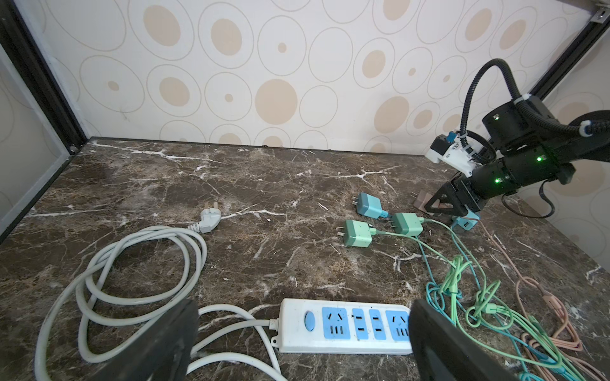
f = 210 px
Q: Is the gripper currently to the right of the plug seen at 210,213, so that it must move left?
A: yes
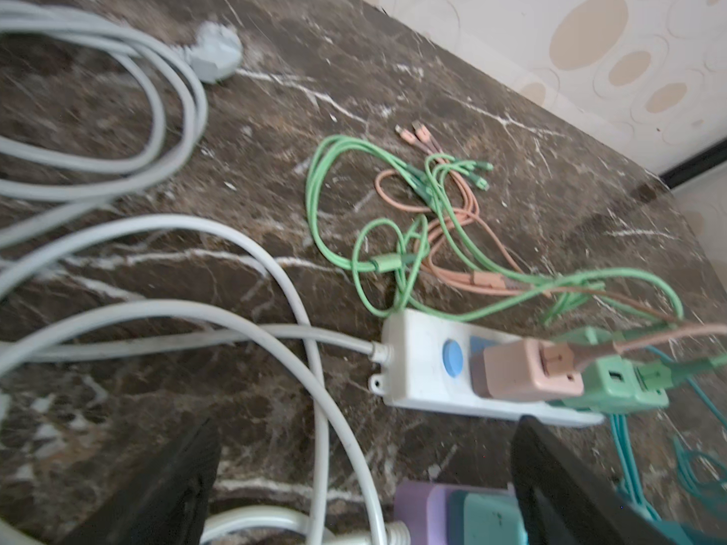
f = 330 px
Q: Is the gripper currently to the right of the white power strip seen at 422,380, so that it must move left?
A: no
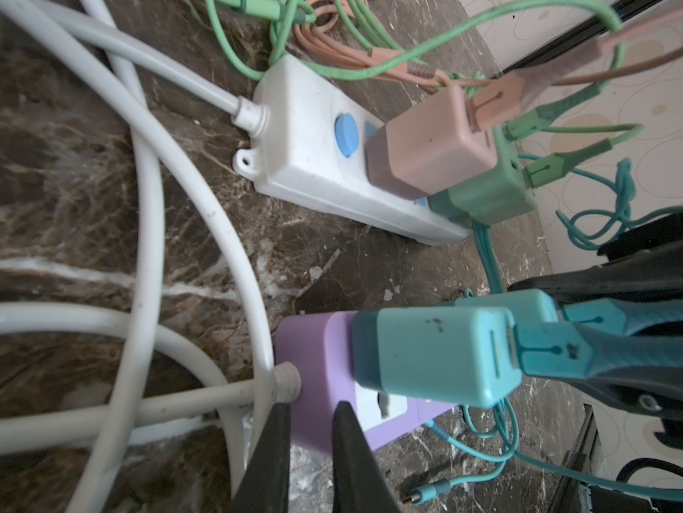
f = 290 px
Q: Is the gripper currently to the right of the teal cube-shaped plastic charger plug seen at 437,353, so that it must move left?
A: no
